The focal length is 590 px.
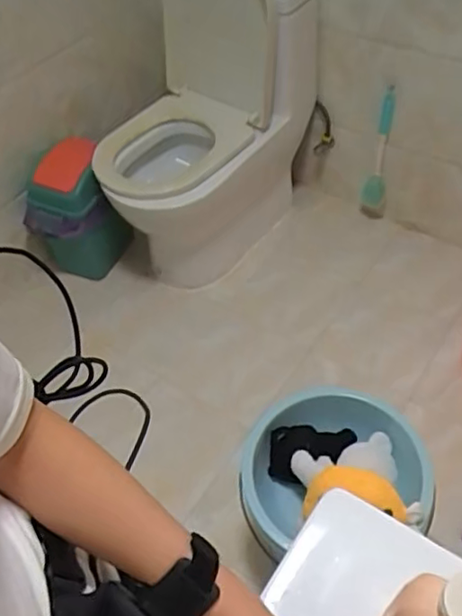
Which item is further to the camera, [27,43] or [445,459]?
[27,43]

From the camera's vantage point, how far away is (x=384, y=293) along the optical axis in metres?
1.61

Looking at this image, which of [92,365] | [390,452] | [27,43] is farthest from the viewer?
[27,43]

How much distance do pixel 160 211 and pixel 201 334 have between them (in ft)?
1.23

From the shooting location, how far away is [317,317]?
162.1 cm

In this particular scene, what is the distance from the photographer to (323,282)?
5.686 feet

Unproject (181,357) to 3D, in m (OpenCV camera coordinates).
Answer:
(-0.135, 0.134, 1.608)

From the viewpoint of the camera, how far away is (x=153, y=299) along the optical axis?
172.1cm

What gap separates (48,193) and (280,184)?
0.68m

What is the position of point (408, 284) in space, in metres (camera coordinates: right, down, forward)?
(0.491, -0.065, 1.614)

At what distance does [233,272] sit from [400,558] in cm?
130.8

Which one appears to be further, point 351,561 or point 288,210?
point 288,210

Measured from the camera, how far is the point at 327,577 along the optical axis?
550mm

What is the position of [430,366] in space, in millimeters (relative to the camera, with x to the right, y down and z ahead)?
(517, 152, 1514)

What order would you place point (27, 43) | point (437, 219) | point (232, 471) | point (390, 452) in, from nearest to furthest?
1. point (390, 452)
2. point (232, 471)
3. point (27, 43)
4. point (437, 219)

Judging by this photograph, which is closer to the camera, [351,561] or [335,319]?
[351,561]

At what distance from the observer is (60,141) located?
162.0cm

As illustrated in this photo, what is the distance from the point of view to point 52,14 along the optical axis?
1.50 meters

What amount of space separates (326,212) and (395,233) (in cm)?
22.5

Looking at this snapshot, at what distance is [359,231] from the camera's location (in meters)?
1.79

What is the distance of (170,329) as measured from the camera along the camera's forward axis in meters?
1.66

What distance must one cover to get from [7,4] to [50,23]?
0.366ft

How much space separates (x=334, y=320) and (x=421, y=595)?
4.097 feet
